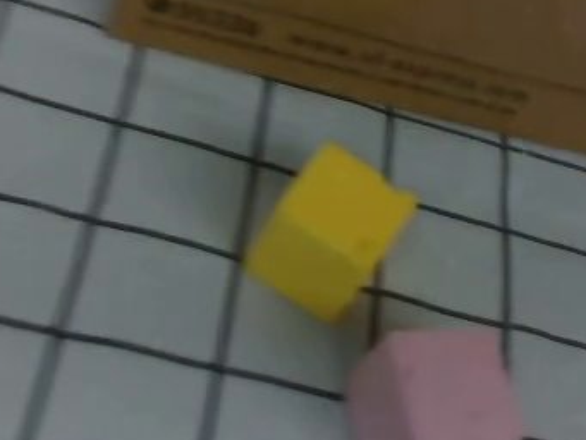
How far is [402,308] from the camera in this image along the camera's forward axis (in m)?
0.354

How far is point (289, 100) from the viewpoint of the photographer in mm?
388

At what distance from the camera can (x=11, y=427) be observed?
0.948 feet

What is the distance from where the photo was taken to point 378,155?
387 mm

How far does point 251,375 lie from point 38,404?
6.4cm

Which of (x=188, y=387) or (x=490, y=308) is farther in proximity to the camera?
(x=490, y=308)

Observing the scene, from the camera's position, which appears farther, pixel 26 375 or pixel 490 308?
pixel 490 308

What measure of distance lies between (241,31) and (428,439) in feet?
0.523

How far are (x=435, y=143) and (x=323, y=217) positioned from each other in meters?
0.099

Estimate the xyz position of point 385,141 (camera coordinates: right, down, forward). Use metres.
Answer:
(0.035, -0.030, 0.392)

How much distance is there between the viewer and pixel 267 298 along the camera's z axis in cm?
33.8

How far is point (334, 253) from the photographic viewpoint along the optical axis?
12.31 inches

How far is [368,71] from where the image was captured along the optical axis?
0.379 meters

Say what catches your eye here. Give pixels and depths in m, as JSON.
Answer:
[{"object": "yellow cube", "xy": [330, 231], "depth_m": 0.314}]

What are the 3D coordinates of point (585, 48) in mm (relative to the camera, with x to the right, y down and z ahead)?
(102, -60, 361)

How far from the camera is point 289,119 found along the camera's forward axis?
1.256ft

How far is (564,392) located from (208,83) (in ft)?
0.549
